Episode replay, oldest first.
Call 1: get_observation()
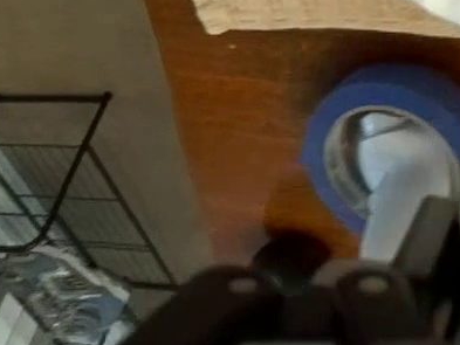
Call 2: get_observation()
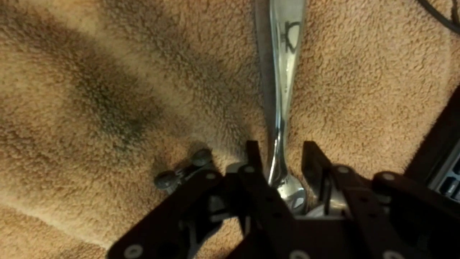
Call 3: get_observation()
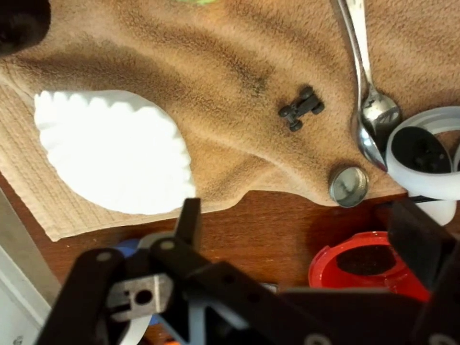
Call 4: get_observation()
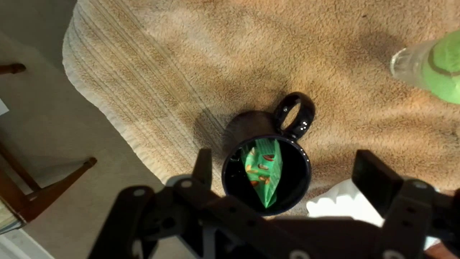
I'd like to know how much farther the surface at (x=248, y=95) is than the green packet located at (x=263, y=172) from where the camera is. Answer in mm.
~44 millimeters
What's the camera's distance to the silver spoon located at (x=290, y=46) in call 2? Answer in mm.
~157 millimeters
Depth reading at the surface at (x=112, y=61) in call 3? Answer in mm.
~341 millimeters
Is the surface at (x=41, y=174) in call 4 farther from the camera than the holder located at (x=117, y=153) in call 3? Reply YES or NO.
YES
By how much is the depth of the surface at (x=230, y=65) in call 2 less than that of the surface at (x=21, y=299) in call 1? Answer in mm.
1758 millimeters
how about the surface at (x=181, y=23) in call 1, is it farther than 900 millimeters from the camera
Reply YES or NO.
NO
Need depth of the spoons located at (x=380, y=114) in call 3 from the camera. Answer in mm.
~329 millimeters
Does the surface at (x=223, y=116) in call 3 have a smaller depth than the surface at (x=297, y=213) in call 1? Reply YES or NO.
YES
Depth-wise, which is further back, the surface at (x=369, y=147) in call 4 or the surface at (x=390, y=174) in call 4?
the surface at (x=369, y=147) in call 4
